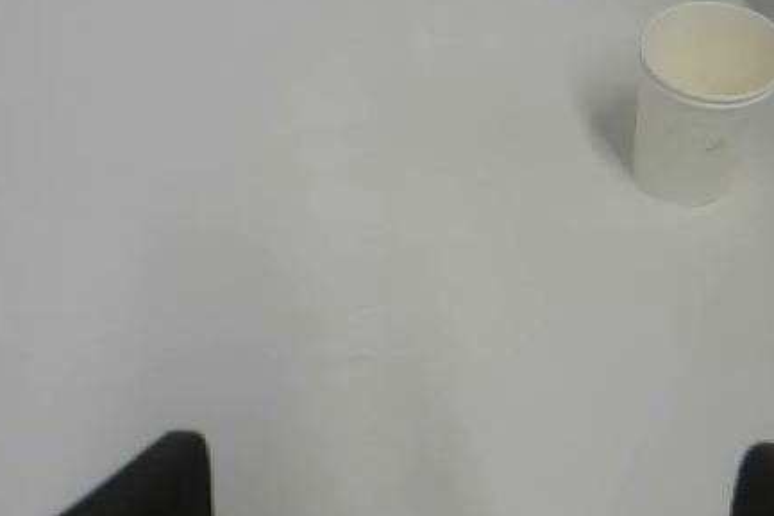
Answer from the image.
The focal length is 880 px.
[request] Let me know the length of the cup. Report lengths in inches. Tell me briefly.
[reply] 3.9 in end to end.
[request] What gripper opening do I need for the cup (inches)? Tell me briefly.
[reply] Around 2.2 in, I'd say.
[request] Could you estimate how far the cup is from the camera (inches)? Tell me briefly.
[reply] About 17.5 in from the camera.
